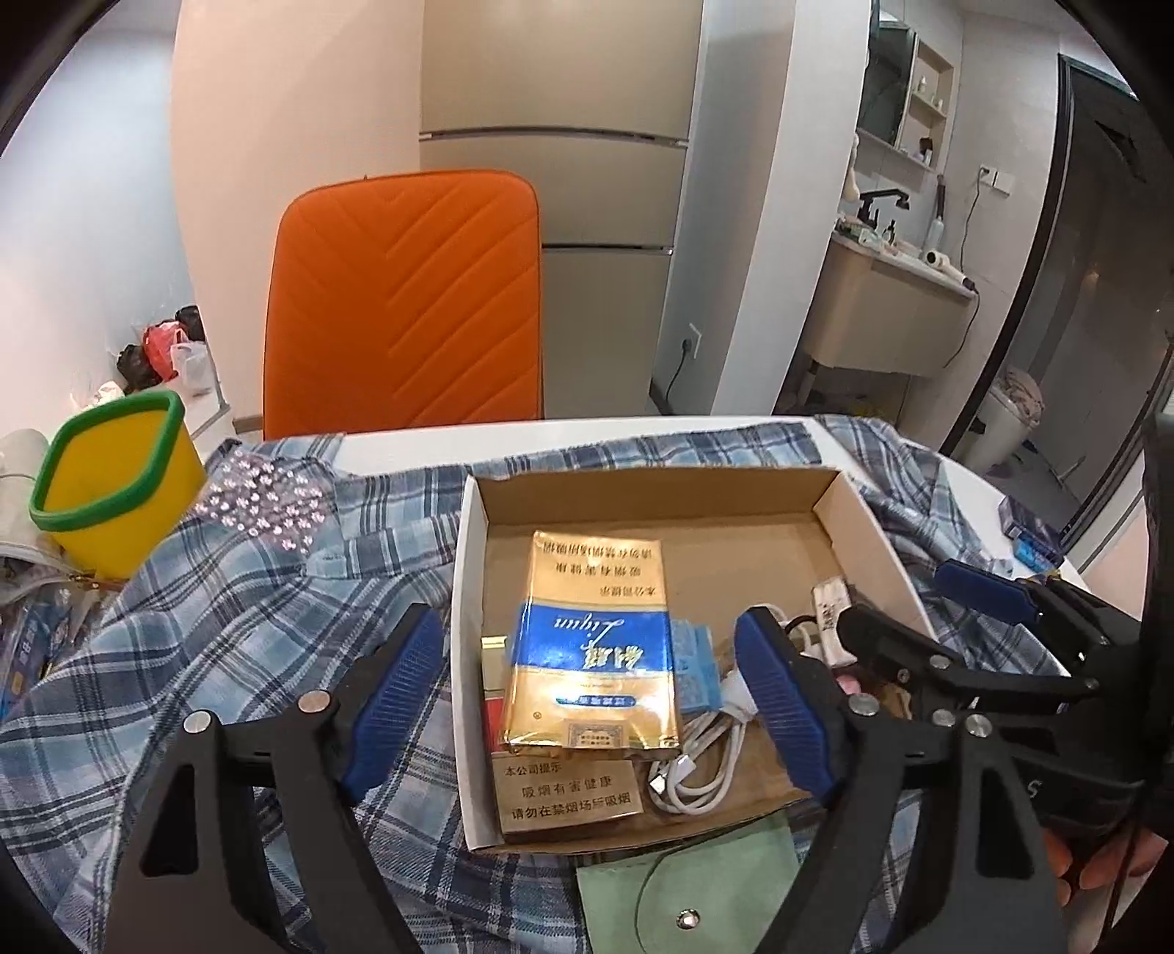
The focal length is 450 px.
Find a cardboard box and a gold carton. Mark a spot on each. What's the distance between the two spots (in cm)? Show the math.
Cardboard box: pixel (743, 538), depth ≈ 27.3 cm
Gold carton: pixel (593, 647), depth ≈ 14.4 cm
Offset across the image ≈ 10.0 cm
Depth offset = 27.3 − 14.4 = 12.9 cm
Total distance = √(offset across the image² + depth offset²) = √(10.0² + 12.9²) = 16.3 cm
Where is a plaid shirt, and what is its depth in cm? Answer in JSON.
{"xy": [230, 624], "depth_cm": 16.2}
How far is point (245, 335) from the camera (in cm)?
117.3
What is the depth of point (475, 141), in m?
0.614
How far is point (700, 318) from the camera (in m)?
1.275
